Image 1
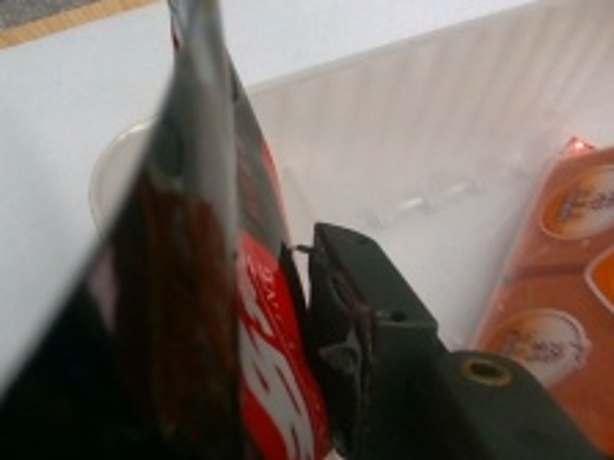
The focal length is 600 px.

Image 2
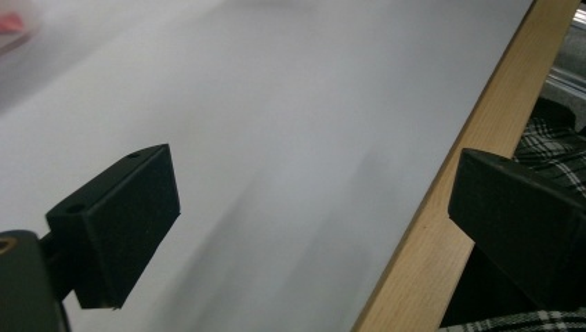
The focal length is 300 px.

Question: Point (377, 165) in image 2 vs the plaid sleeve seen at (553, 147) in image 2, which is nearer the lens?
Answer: Point (377, 165) in image 2.

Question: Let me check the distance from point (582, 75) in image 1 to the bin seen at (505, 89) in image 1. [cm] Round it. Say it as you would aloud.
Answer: Four centimetres.

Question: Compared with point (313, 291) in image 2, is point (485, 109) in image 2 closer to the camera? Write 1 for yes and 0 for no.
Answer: 0

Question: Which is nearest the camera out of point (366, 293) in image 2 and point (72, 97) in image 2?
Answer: Point (366, 293) in image 2.

